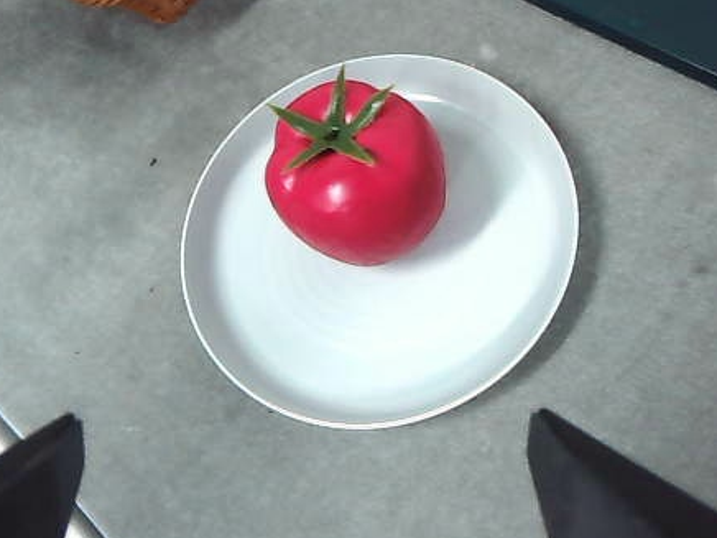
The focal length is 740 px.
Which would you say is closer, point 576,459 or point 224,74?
point 576,459

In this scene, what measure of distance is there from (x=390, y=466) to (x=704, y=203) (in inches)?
6.85

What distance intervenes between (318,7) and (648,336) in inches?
9.76

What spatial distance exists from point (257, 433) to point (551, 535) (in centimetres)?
24.0

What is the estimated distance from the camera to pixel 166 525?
335mm

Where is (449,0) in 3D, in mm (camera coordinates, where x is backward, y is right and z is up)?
(-396, 48, 142)

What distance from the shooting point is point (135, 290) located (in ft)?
1.26

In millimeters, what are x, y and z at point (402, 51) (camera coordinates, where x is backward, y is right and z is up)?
(-393, 23, 115)

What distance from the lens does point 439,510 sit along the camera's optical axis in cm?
31.0

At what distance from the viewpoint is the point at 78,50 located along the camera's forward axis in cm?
45.5

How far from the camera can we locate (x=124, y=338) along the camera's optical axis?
375 millimetres

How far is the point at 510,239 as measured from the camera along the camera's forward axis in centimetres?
33.9

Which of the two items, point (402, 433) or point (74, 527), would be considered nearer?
point (402, 433)

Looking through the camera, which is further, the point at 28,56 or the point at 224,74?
the point at 28,56

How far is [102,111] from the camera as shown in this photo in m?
0.43

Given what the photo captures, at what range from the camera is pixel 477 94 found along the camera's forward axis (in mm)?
358

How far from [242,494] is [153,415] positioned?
0.200 ft

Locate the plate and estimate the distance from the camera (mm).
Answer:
[425,343], 333 mm
